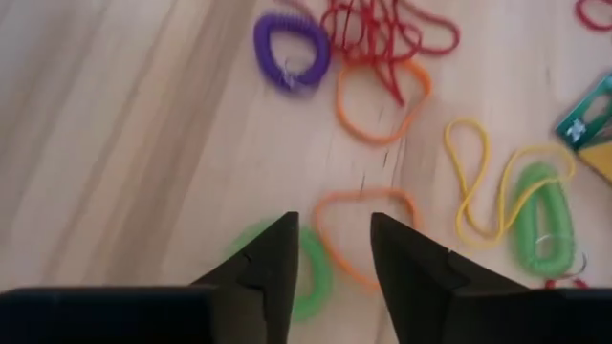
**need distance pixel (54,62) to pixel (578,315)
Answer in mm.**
248 millimetres

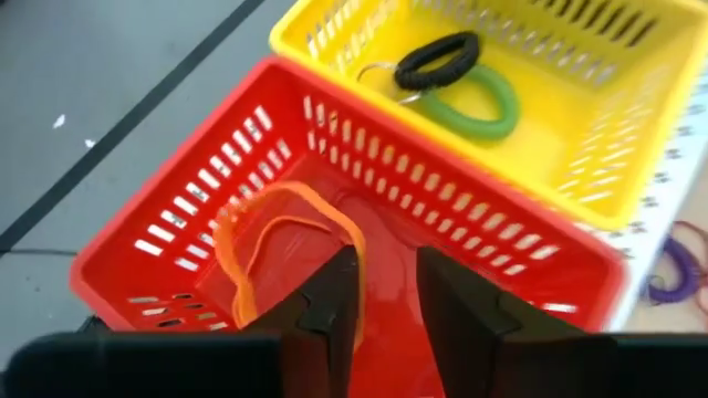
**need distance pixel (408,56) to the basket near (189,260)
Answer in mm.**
153 millimetres

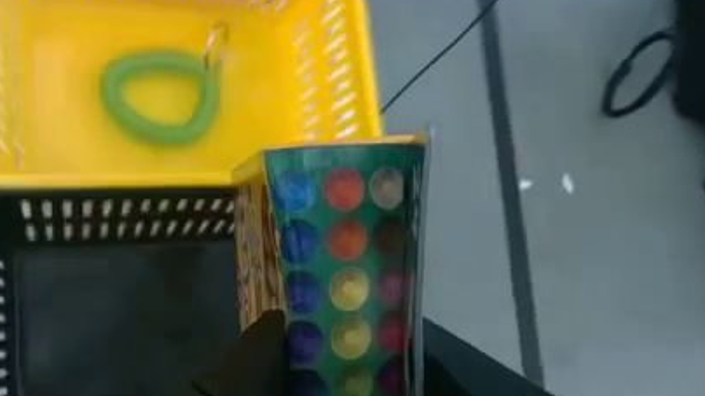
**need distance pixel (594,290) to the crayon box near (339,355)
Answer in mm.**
1820 millimetres

